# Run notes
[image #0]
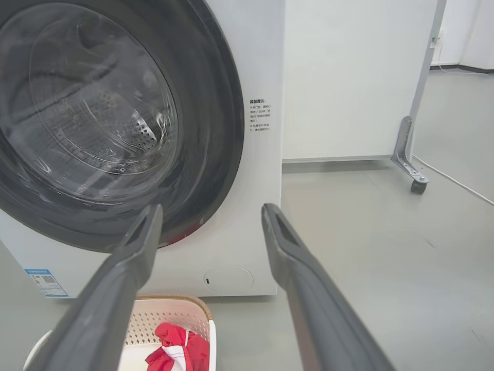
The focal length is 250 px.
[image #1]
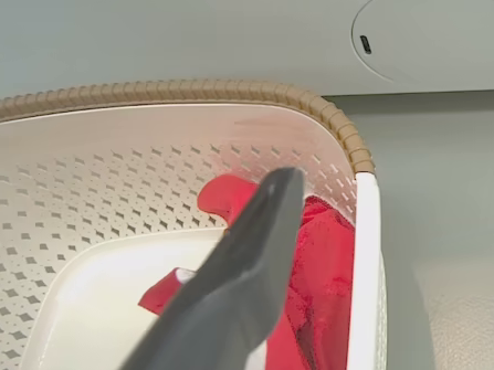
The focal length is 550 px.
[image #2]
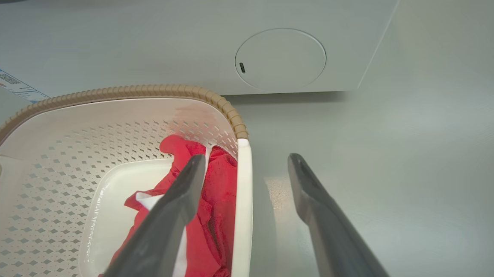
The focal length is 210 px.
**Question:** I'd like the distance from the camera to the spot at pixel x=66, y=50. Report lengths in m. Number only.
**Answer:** 0.256

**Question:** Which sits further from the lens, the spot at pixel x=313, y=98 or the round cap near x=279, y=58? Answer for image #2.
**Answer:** spot at pixel x=313, y=98

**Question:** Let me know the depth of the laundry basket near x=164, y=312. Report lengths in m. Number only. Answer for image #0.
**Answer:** 0.477

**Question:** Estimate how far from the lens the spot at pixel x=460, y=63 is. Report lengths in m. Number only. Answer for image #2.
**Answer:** 0.337

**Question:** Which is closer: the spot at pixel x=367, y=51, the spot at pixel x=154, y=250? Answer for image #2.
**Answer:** spot at pixel x=154, y=250

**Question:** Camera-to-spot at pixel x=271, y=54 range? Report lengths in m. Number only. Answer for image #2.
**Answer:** 0.251

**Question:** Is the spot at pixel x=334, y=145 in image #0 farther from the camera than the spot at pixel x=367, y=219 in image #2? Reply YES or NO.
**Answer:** YES

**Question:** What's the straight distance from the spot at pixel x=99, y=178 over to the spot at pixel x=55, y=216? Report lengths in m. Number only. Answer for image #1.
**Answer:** 0.052

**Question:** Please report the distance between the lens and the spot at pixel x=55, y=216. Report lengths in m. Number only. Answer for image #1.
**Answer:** 0.430

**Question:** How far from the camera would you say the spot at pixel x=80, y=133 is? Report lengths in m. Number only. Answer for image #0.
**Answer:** 0.431

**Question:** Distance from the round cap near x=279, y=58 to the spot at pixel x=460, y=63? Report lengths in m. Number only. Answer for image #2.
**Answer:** 0.329

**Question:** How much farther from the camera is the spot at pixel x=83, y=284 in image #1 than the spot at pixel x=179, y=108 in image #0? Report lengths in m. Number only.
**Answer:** 0.069

